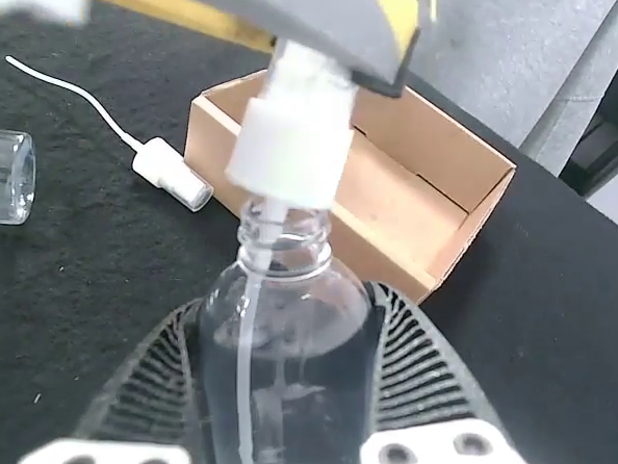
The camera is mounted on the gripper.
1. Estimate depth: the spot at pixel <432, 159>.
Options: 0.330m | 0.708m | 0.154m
0.330m
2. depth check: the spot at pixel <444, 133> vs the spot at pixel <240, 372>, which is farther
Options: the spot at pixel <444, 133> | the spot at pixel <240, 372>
the spot at pixel <444, 133>
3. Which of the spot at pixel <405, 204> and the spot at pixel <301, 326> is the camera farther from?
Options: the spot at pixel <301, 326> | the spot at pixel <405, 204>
the spot at pixel <405, 204>
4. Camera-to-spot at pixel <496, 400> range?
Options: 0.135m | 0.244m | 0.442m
0.244m
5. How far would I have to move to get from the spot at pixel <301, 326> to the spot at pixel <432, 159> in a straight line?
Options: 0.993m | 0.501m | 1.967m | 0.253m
0.253m
